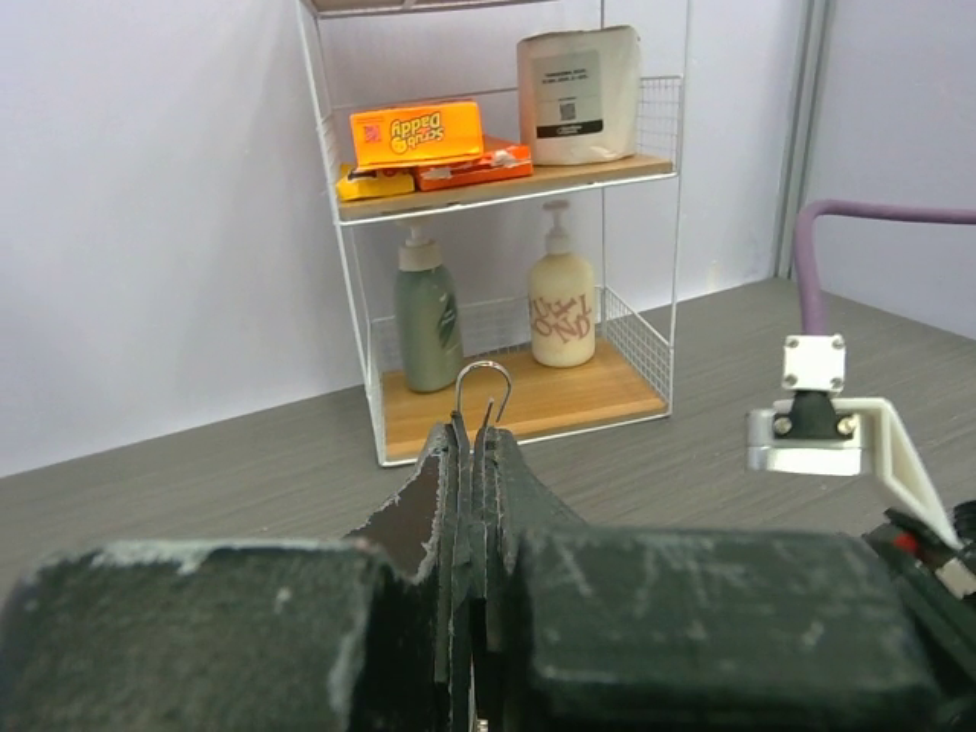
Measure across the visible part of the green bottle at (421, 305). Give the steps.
Real span ≈ 6.4 cm
Endpoints: (395, 309), (454, 301)
Span in pixels = √((454 - 395)² + (309 - 301)²) = 60 px
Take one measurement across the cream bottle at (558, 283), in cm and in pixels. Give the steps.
Real span ≈ 7.2 cm
Endpoints: (529, 283), (593, 283)
Span in pixels = 593 - 529 = 64 px
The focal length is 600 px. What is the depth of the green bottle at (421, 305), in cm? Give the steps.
Distance = focal length × real span / span in pixels = 600 × 6.4 / 60 = 64.0 cm
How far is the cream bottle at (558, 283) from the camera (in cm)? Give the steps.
Distance = focal length × real span / span in pixels = 600 × 7.2 / 64 = 67.5 cm
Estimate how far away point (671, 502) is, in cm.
49.9
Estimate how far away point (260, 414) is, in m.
0.70
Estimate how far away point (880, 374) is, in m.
0.66
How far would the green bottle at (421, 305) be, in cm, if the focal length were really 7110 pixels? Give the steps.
Distance = focal length × real span / span in pixels = 7110 × 6.4 / 60 = 758.4 cm
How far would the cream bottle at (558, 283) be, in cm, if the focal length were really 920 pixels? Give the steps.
Distance = focal length × real span / span in pixels = 920 × 7.2 / 64 = 103.5 cm
